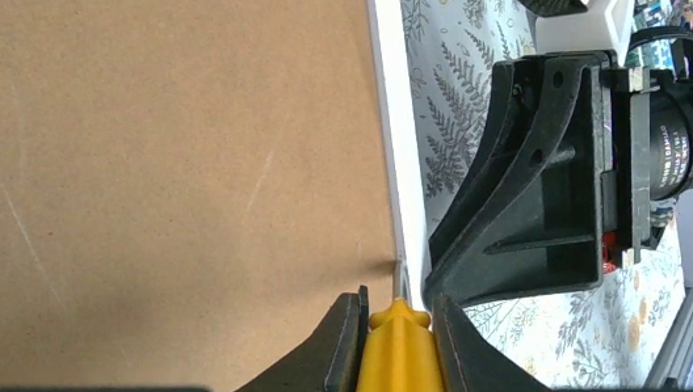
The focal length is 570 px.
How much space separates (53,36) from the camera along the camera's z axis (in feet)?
0.485

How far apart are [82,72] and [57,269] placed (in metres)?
0.050

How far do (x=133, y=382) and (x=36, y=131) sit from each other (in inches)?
2.66

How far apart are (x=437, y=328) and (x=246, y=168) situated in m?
0.097

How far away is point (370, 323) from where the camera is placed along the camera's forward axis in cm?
12.7

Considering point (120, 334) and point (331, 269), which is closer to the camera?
point (120, 334)

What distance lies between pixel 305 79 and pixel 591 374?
14.82 inches

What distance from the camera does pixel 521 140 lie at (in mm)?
256

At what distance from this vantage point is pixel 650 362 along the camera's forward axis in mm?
575

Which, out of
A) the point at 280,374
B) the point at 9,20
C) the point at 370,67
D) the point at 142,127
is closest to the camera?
the point at 280,374

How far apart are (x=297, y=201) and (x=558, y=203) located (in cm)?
11.6

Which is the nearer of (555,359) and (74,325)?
(74,325)

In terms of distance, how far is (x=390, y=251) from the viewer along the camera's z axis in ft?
0.777

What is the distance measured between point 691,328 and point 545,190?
639 mm

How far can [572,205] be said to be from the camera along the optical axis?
0.238m

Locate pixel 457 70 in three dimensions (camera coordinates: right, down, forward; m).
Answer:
(0.064, -0.072, 0.324)

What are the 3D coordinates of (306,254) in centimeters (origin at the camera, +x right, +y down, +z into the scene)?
(-1.4, 2.1, 20.2)

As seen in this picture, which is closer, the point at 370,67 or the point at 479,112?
the point at 370,67

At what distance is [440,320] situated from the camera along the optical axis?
11.5cm

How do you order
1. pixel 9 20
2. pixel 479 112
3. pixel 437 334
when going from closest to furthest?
pixel 437 334 < pixel 9 20 < pixel 479 112

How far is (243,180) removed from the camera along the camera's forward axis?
184 millimetres

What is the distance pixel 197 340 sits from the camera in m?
0.167

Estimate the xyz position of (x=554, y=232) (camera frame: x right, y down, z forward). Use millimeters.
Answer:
(92, 16, 241)
